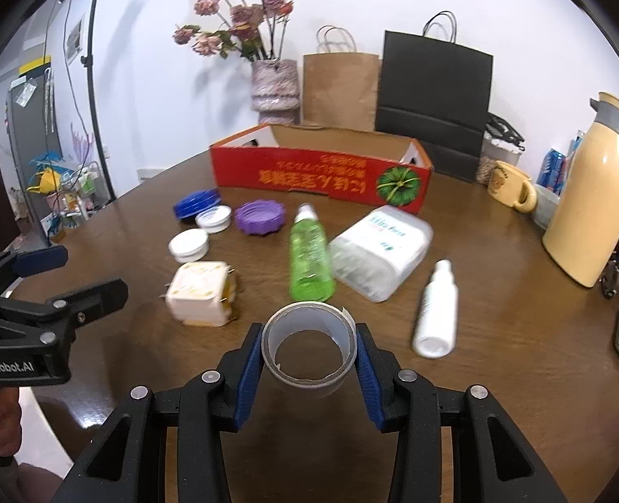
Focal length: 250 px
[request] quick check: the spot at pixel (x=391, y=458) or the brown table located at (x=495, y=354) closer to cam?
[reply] The spot at pixel (x=391, y=458) is the nearer one.
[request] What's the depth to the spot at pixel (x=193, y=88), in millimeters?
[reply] About 707mm from the camera.
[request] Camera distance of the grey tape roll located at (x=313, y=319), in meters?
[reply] 0.124m from the camera.
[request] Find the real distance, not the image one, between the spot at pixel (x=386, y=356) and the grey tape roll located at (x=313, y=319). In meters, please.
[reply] About 0.048m apart.
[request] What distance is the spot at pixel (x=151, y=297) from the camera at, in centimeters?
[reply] I'd estimate 19.4cm.
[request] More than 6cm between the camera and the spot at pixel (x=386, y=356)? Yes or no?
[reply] yes
